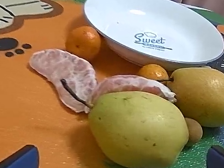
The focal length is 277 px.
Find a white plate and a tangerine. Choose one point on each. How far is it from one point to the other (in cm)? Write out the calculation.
White plate: pixel (111, 9), depth ~ 41.6 cm
Tangerine: pixel (83, 43), depth ~ 30.7 cm
Gap in the image plane ~ 7.3 cm
Depth gap = 41.6 - 30.7 = 10.9 cm
Distance = sqrt(gap in the image plane**2 + depth gap**2) = sqrt(7.3**2 + 10.9**2) = 13.1 cm
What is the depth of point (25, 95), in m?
0.266
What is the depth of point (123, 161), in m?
0.205
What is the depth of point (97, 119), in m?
0.212
